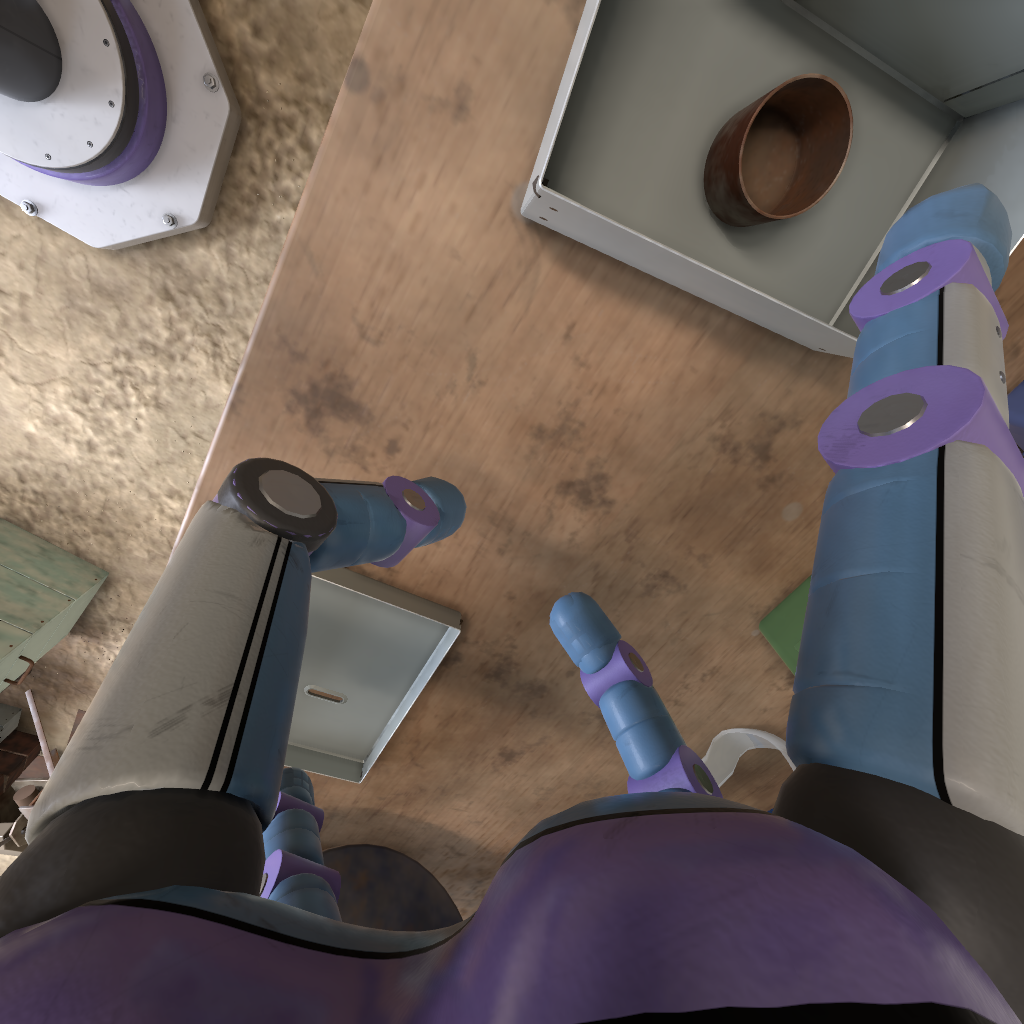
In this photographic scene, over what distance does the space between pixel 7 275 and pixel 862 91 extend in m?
1.43

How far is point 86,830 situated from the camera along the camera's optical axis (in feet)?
0.14

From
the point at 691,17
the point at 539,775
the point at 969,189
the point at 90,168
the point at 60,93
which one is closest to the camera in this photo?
the point at 969,189

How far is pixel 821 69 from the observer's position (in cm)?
17.5

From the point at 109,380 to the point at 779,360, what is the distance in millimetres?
1345

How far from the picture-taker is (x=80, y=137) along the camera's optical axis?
714 millimetres

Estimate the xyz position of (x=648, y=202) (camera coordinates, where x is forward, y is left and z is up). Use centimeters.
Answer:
(19.1, -5.9, 13.5)

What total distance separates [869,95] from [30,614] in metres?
1.61

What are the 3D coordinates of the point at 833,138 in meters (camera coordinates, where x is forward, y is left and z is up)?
(0.167, -0.122, 0.142)

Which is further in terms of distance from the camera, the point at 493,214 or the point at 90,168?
the point at 90,168

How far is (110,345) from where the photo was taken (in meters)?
0.98

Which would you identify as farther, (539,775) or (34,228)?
(34,228)

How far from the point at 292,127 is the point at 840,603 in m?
1.17

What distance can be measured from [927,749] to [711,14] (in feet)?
0.81

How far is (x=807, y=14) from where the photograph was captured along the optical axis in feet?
0.55

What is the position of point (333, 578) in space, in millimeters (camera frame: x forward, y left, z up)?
(252, 103, -38)

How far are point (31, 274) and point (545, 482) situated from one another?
1300 millimetres

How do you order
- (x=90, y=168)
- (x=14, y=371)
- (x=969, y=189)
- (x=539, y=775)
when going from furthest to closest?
(x=14, y=371) → (x=90, y=168) → (x=539, y=775) → (x=969, y=189)

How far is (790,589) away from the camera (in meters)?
0.30

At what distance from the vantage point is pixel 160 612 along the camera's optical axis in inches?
2.41

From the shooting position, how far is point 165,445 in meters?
1.09

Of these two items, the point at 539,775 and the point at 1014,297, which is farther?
the point at 539,775

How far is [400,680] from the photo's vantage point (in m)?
0.31
